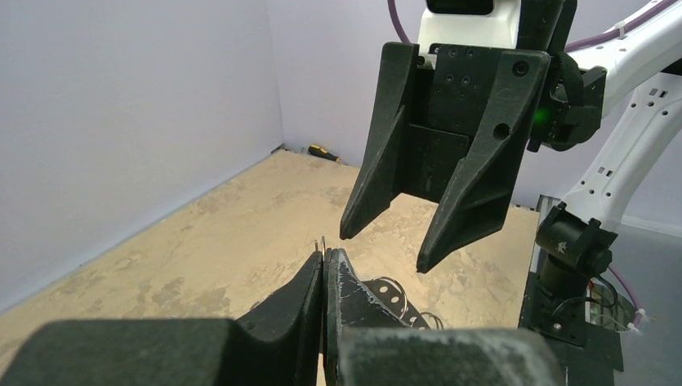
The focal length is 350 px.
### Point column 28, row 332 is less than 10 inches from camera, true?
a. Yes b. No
b

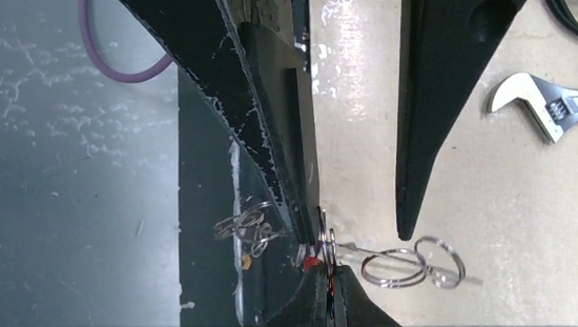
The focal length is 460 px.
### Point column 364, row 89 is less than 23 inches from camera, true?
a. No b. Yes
b

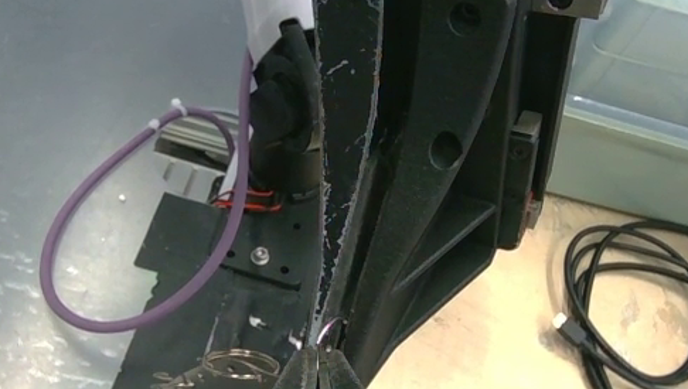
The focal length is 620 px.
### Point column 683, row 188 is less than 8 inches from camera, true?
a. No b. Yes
a

